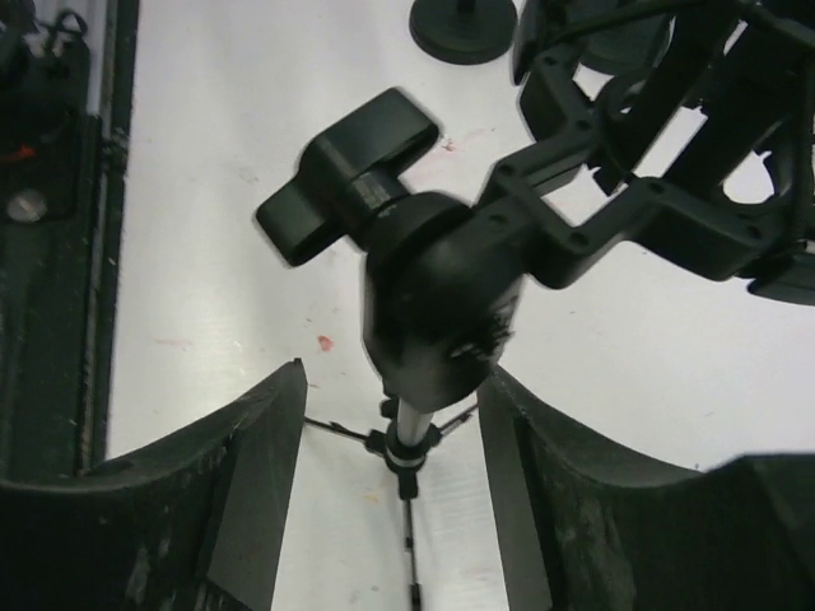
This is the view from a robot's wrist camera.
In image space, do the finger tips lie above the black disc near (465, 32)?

no

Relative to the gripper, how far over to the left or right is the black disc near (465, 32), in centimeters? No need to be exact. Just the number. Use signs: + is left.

-6

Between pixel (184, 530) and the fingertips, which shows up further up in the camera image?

the fingertips

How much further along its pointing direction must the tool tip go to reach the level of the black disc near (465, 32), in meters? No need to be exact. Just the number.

0.44

